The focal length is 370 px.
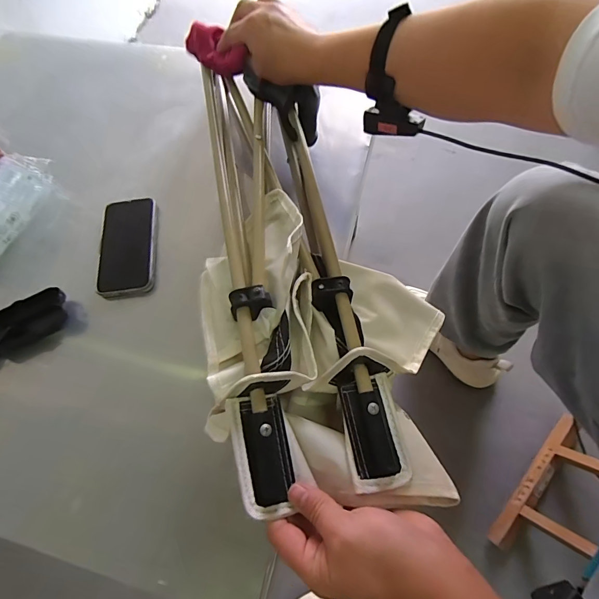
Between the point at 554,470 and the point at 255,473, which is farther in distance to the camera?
the point at 554,470

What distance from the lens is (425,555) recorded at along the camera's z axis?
0.258 meters

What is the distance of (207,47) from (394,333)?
46.3 centimetres

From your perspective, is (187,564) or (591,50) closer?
(591,50)

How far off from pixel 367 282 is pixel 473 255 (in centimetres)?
23.7

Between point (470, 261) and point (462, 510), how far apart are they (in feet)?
1.852

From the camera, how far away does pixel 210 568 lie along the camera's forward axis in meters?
0.447

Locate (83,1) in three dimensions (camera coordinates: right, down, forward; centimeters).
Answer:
(-70.9, -98.1, 122.5)

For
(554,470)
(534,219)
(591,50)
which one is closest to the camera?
(591,50)

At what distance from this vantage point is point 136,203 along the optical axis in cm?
54.8

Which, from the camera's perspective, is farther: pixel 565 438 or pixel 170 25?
pixel 170 25

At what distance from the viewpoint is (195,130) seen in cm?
60.6

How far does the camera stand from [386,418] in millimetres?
341

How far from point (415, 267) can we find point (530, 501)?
1.873 feet

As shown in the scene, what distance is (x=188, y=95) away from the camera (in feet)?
2.150

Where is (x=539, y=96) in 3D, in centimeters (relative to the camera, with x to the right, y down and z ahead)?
(21.2, -17.9, 32.8)

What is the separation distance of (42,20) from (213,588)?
1.489 m

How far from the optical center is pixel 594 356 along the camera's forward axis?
40.7cm

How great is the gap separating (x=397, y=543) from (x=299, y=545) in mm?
77

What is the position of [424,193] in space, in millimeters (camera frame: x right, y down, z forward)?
(345, -293, 1032)

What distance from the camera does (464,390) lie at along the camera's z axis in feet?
2.962

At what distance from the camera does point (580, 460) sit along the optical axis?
2.406 feet

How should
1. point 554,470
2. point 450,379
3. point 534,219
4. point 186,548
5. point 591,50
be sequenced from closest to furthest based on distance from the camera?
1. point 591,50
2. point 534,219
3. point 186,548
4. point 554,470
5. point 450,379
